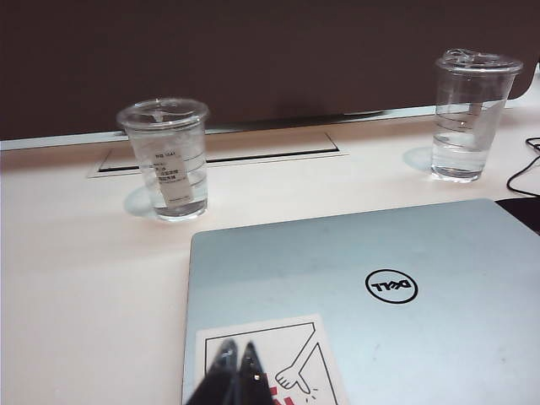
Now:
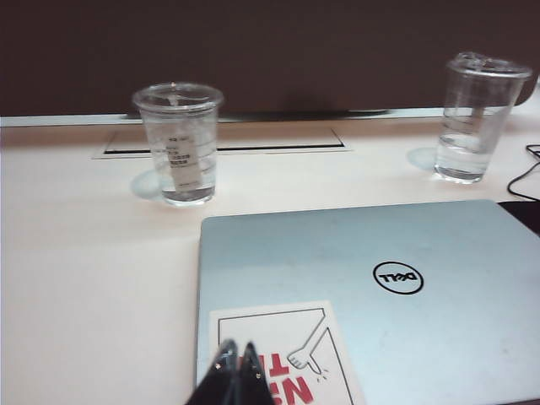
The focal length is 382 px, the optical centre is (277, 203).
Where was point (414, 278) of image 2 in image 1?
[408, 285]
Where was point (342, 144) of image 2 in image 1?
[337, 149]
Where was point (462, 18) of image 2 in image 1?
[453, 13]
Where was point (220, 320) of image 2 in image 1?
[207, 340]
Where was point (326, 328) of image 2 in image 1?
[316, 343]
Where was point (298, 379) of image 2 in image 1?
[286, 400]
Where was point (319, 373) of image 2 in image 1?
[308, 392]
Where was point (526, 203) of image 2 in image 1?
[526, 200]
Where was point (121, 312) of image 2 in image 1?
[109, 335]
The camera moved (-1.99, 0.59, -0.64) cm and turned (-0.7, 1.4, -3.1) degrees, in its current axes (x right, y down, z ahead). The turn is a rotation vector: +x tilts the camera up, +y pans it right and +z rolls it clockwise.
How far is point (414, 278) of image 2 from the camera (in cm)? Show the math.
Match in image 1: (408, 285)
Lens distortion: small
With the camera's turn undone = (408, 285) rotated by (0.7, -1.4, 3.1) degrees = (393, 286)
Disparity in x = 393 - 414 = -21 px
Pixels from centre = 393 - 277 = 116 px
Depth = (focal length × move right - pixels from centre × move ahead) / disparity = (382 × (-1.99) - 116 × (-0.64)) / (-21) = (-760.18 - (-74.24)) / (-21) = -685.94 / (-21) = 32.7 cm
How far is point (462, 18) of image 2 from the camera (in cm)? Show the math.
Match in image 1: (453, 13)
Lens distortion: small
With the camera's turn undone = (453, 13) rotated by (0.7, -1.4, 3.1) degrees = (453, 19)
Disparity in x = 453 - 462 = -9 px, too small to triangulate
Estimated depth ≈ 66.3 cm
